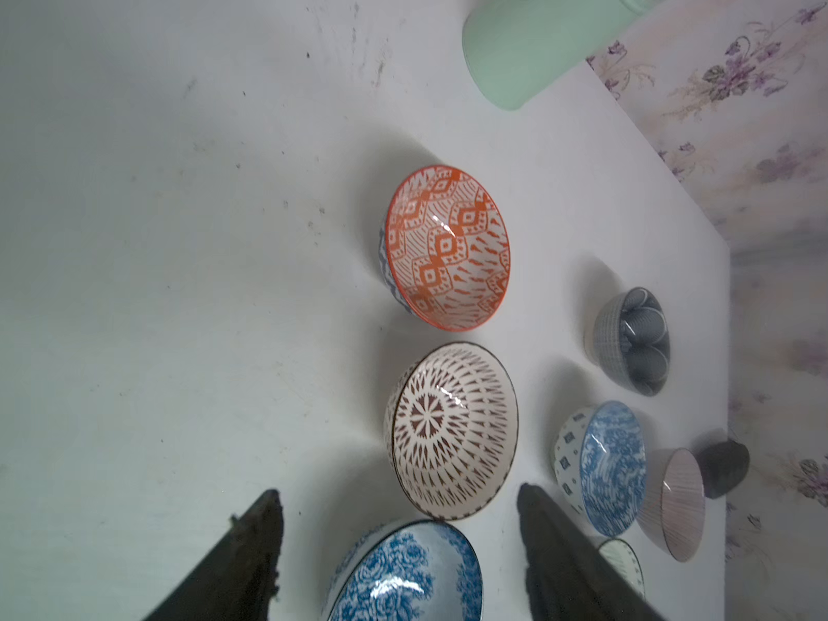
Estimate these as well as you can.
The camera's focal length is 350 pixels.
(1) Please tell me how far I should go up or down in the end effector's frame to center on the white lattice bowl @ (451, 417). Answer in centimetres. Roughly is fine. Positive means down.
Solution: +12
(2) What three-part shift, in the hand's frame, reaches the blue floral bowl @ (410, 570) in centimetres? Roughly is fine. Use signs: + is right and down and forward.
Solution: (+0, +20, +9)
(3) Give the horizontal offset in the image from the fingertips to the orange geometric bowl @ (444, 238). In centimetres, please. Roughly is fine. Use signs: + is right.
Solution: +3
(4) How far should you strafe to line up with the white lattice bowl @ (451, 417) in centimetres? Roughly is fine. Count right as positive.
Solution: +4
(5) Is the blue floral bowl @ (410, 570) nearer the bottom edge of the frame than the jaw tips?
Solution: yes
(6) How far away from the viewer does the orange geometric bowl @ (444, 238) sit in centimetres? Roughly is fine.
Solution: 31
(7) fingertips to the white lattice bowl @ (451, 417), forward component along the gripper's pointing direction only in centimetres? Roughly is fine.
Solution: 16
